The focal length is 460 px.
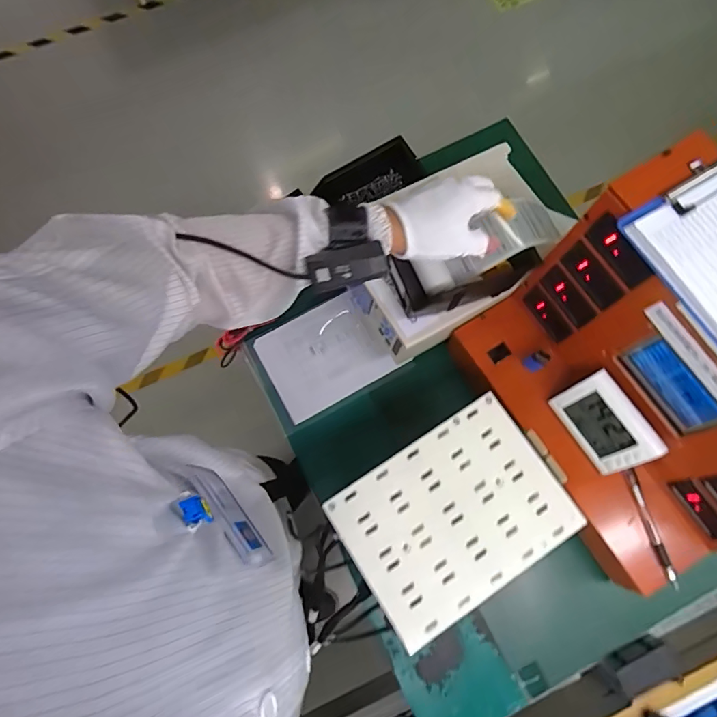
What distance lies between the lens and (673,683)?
57.4cm

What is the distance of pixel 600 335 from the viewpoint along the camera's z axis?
54.9 centimetres

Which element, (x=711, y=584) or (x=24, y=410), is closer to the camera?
(x=24, y=410)

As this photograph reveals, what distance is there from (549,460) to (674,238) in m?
0.288

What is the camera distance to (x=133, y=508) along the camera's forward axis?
0.247 meters

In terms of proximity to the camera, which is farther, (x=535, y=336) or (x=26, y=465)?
(x=535, y=336)

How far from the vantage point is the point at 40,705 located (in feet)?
0.576

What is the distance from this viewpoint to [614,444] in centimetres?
55.2

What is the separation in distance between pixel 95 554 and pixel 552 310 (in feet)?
1.879

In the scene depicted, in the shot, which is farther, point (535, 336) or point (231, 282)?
point (535, 336)

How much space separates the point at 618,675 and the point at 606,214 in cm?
56.3

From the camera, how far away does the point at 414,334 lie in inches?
23.74

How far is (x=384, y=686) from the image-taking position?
99.4cm

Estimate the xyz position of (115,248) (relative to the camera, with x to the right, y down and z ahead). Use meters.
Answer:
(-0.172, -0.078, 0.325)

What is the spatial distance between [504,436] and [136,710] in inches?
16.86

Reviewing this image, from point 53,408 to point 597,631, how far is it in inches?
27.16

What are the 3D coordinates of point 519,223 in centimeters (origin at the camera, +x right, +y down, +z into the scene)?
(21.8, -18.3, 62.5)

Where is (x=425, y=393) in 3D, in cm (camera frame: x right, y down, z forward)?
(9.9, 5.2, 68.3)

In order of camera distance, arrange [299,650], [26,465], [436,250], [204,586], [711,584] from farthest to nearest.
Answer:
[711,584] > [436,250] > [299,650] > [204,586] > [26,465]

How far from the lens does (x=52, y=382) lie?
22.0 centimetres

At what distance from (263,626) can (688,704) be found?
60.2 centimetres

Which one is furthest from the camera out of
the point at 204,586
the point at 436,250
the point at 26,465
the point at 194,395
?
the point at 194,395

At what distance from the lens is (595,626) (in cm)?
61.0
